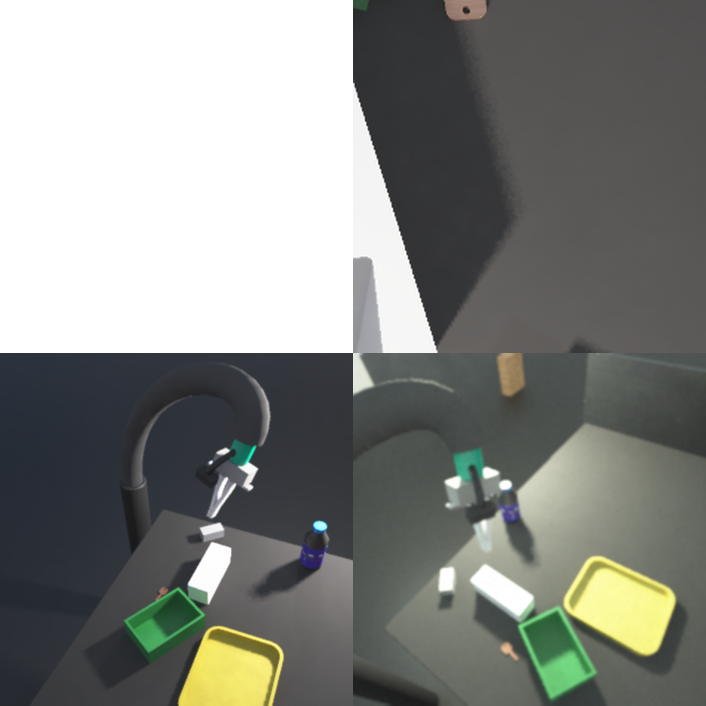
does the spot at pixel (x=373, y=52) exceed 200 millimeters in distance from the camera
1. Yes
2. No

1

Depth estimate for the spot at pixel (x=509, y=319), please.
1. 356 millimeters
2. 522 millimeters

1

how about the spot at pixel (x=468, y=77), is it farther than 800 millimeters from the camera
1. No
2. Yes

1

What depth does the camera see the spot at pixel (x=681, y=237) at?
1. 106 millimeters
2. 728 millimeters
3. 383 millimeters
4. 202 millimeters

3

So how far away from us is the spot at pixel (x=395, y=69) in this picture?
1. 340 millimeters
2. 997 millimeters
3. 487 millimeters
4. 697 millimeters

1

